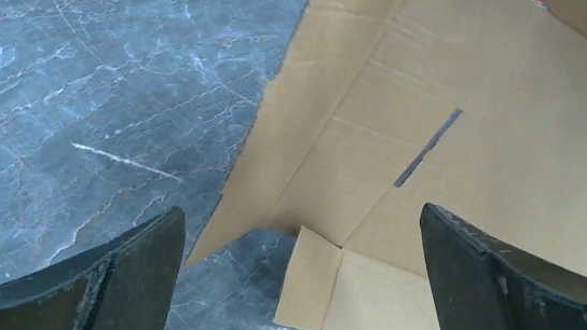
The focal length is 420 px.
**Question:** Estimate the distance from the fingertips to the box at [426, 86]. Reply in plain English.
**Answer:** Straight-line range from the fingertips to the box at [426, 86]: 0.101 metres.

